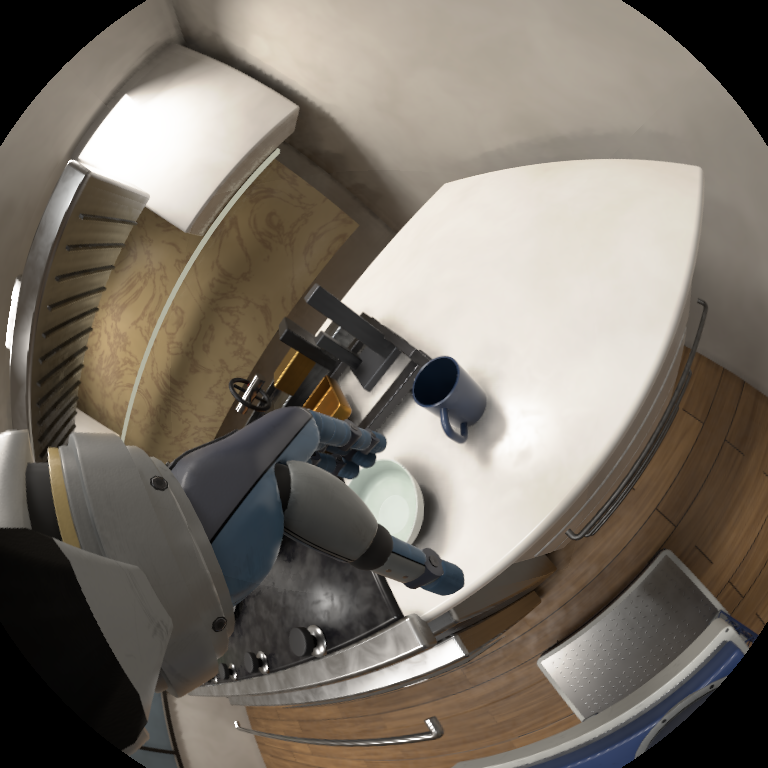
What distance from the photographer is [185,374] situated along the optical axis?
182.8 cm

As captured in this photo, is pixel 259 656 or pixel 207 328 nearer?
pixel 259 656

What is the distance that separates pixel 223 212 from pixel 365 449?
1914 mm

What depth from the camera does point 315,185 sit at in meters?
1.94

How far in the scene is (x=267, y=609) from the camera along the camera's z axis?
492 millimetres

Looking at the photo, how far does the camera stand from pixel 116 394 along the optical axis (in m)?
1.58

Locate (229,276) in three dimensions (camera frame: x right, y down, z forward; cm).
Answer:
(-113.6, -79.0, 167.1)

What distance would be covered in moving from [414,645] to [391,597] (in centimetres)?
10.2

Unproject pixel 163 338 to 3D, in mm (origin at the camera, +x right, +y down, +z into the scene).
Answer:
(-1738, -359, 1631)

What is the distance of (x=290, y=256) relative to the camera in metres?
1.79

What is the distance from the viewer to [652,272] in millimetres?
230

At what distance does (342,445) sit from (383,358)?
1.494 ft

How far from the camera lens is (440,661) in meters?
0.35

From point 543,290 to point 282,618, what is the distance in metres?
0.87

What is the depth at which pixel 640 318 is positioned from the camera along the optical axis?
235mm

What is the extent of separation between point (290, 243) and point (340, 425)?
6.664 ft

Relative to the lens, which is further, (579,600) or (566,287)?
(579,600)

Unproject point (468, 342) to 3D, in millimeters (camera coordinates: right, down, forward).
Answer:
(148, -72, 456)

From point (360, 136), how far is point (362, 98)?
14.38 inches

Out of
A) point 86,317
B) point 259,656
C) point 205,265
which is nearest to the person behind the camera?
point 259,656

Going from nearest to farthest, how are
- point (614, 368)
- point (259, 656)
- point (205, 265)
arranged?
point (614, 368)
point (259, 656)
point (205, 265)

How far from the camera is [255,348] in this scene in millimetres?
1993

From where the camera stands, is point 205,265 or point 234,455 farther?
point 205,265
